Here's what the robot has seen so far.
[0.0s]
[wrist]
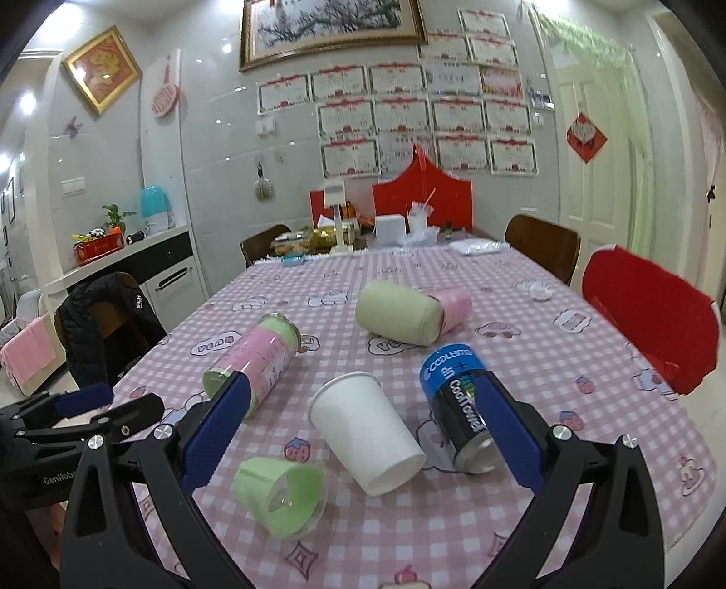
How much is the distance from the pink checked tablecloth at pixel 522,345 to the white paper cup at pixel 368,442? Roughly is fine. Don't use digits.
Twenty-eight centimetres.
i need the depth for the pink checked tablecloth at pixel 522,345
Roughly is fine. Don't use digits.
Thirty-four centimetres.
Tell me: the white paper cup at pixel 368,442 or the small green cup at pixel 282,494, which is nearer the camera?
The small green cup.
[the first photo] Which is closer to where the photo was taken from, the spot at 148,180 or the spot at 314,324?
The spot at 314,324.
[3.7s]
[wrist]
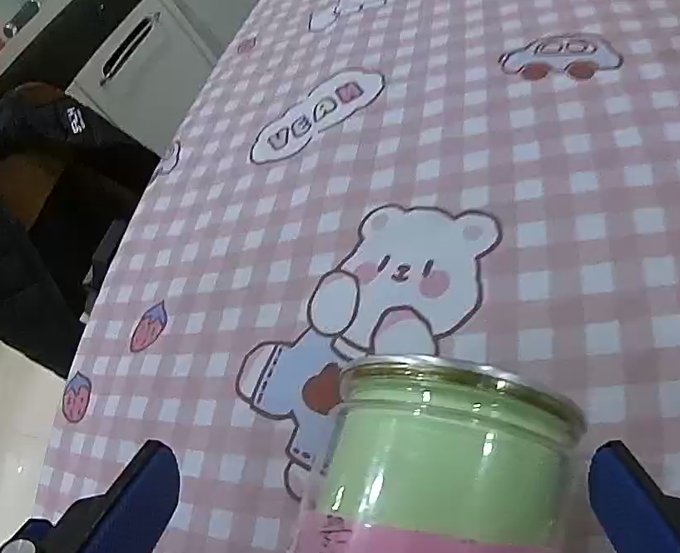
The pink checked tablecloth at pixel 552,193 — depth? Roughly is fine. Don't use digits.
Twenty centimetres.
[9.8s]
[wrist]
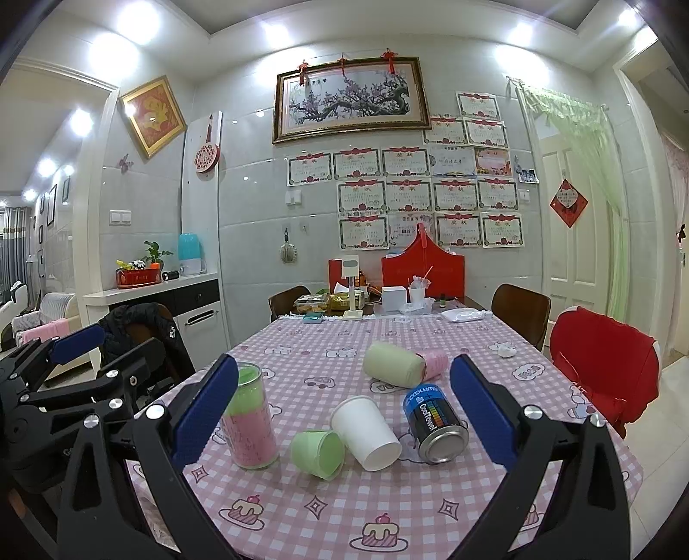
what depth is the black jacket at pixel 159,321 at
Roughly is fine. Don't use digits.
Ninety-nine centimetres.
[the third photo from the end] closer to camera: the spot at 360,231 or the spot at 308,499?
The spot at 308,499.
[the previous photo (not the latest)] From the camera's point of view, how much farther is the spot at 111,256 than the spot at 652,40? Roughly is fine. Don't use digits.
Fifty centimetres.
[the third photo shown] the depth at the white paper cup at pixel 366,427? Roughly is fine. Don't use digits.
Twenty-nine centimetres.
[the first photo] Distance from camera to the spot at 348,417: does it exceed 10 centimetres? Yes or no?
Yes.
